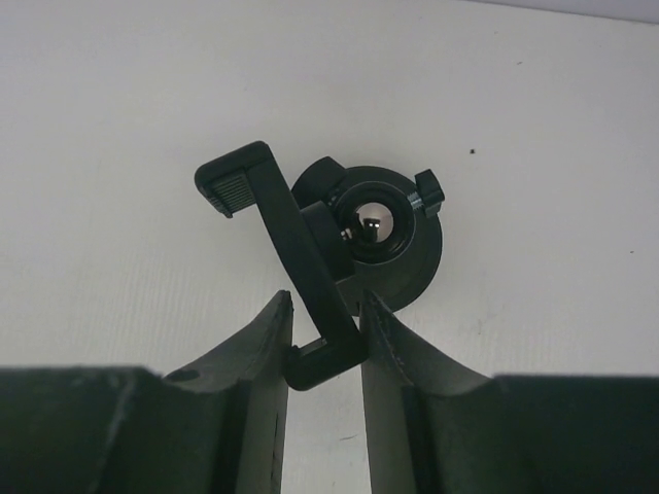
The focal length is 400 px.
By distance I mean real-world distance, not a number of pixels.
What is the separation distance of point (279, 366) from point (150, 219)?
261mm

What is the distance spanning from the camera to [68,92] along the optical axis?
0.330 metres

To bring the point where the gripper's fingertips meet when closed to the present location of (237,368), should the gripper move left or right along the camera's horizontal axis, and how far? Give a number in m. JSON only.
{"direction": "left", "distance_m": 0.017}

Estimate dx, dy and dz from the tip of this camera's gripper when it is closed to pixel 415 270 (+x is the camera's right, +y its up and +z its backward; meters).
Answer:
(0.063, 0.005, -0.144)

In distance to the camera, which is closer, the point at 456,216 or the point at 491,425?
the point at 491,425

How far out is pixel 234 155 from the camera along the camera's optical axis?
12.1cm

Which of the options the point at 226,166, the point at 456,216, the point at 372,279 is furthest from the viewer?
the point at 456,216

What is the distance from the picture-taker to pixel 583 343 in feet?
1.017

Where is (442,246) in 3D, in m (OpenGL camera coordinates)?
(0.082, 0.004, -0.296)

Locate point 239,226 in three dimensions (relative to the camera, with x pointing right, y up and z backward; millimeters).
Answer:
(-73, 20, -320)

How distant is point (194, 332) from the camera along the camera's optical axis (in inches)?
12.39

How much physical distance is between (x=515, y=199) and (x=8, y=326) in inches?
16.37

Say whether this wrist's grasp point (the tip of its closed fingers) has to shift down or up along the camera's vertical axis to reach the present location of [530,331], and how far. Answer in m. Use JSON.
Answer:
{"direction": "down", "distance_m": 0.044}

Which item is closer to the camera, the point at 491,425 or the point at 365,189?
the point at 491,425

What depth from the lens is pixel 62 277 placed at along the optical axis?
31.8 centimetres

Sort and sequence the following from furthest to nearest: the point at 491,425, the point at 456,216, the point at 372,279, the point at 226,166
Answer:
the point at 456,216 > the point at 372,279 > the point at 226,166 > the point at 491,425

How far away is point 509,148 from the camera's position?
322 mm

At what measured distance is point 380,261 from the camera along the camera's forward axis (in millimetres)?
289

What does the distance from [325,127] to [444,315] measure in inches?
6.99

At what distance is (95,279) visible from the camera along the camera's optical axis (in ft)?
1.044

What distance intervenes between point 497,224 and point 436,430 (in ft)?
0.975

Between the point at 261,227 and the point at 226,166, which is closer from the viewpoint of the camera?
the point at 226,166

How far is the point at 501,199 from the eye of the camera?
32.0cm

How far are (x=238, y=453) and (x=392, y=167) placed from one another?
0.944 feet

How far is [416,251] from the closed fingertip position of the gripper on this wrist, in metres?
0.159

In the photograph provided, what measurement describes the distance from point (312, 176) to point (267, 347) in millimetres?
234

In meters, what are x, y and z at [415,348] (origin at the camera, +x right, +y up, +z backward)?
(0.019, -0.022, -0.091)
